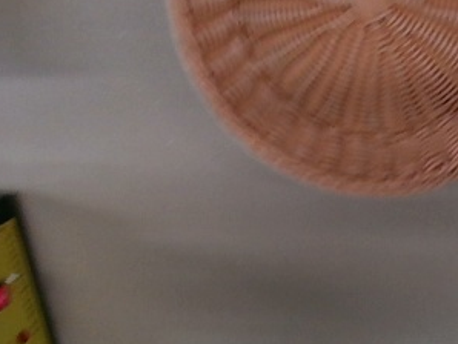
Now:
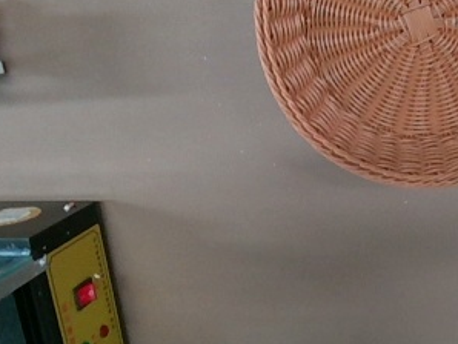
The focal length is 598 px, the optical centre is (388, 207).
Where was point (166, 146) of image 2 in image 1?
[86, 134]
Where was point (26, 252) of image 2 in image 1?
out of view
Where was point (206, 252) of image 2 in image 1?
[137, 252]
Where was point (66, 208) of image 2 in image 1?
out of view
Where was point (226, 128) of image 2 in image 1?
[152, 115]
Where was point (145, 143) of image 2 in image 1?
[61, 130]
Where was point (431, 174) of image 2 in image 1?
[380, 179]
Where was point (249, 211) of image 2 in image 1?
[182, 209]
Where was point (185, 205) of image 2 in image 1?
[110, 199]
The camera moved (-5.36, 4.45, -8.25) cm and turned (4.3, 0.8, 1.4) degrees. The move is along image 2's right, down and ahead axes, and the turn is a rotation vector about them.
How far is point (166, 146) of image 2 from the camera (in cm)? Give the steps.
In image 1: (86, 134)
Lens distortion: small
Corrected for the turn = (86, 134) rotated by (-4.3, -0.8, -1.4) degrees = (76, 186)
Shift in x = 76 − 166 = -90 px
Pixels from centre = 76 − 388 = -312 px
Depth = (focal length × move right − pixels from centre × move ahead) ÷ shift = (598 × (-5.36) − (-312) × (-8.25)) ÷ (-90) = (-3205.28 − 2574) ÷ (-90) = -5779.28 ÷ (-90) = 64.2 cm
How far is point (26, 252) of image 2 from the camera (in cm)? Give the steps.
In image 1: out of view, so can't triangulate
Depth ≈ 54.7 cm
